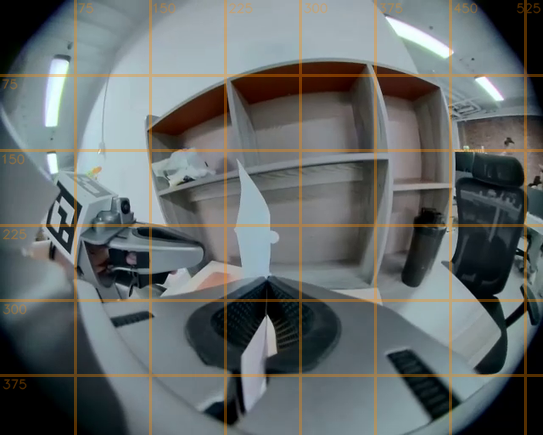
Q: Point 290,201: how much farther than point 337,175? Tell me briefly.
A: Point 290,201 is 6.5cm farther back.
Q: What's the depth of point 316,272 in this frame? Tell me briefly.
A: Close to 39.5cm.
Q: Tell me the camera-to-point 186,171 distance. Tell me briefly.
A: Depth: 28.4cm.
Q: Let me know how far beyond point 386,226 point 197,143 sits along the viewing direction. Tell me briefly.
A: About 14.1cm further away.
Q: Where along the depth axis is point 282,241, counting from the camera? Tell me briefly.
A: That's 44.2cm.
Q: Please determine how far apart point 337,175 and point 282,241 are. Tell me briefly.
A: Looks like 27.4cm.
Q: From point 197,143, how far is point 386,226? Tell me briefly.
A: Around 61.5cm, point to point.
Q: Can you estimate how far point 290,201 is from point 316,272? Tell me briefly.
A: About 25.0cm, straight-line.
